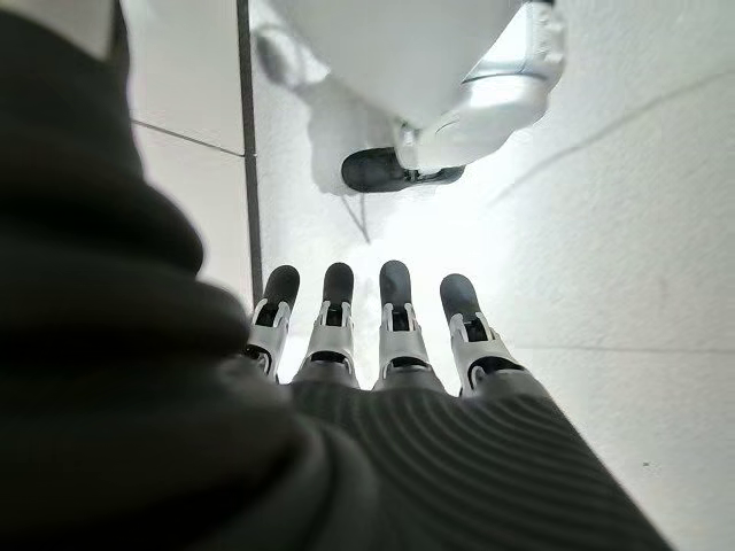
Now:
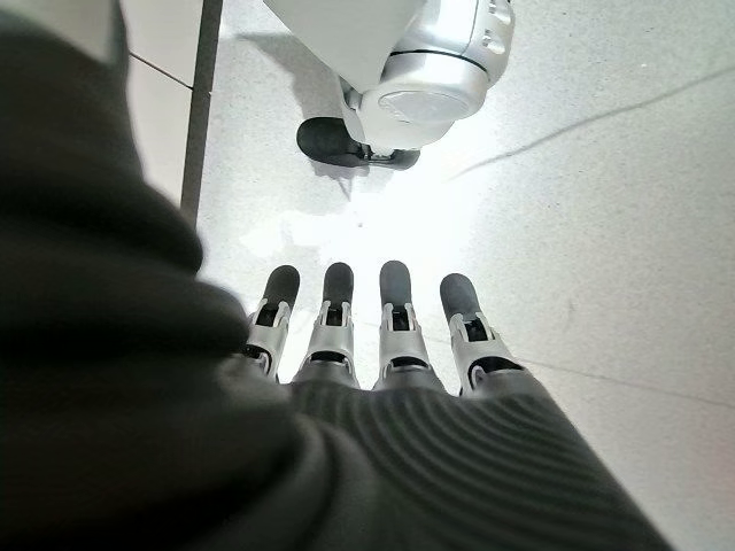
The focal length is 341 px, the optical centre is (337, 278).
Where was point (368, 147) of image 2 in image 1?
[415, 171]
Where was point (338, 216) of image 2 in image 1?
[394, 240]
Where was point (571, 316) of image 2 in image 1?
[665, 292]
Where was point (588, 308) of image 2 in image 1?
[682, 280]
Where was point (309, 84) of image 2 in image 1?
[344, 124]
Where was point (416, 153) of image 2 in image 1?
[461, 168]
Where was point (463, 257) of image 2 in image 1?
[532, 254]
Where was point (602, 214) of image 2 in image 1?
[673, 179]
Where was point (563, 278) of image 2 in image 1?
[647, 254]
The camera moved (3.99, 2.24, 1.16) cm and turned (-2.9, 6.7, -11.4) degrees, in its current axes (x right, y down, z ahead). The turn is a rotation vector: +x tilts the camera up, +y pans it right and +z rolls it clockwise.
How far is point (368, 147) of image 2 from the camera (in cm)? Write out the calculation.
Match in image 1: (415, 171)
Lens distortion: small
With the camera's turn undone = (415, 171) rotated by (2.9, -6.7, 11.4) degrees = (396, 168)
Disparity in x = 396 - 368 = 28 px
Pixels from centre = 396 - 337 = 59 px
Depth = (focal length * move right - pixels from centre * move ahead) / disparity = (341 * 3.99 - 59 * 1.16) / 28 = (1360.59 - 68.44) / 28 = 1292.15 / 28 = 46.1 cm
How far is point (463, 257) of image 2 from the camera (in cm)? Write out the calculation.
Match in image 1: (532, 254)
Lens distortion: small
With the camera's turn undone = (532, 254) rotated by (2.9, -6.7, 11.4) degrees = (485, 272)
Disparity in x = 485 - 463 = 22 px
Pixels from centre = 485 - 337 = 148 px
Depth = (focal length * move right - pixels from centre * move ahead) / disparity = (341 * 3.99 - 148 * 1.16) / 22 = (1360.59 - 171.68) / 22 = 1188.91 / 22 = 54.0 cm
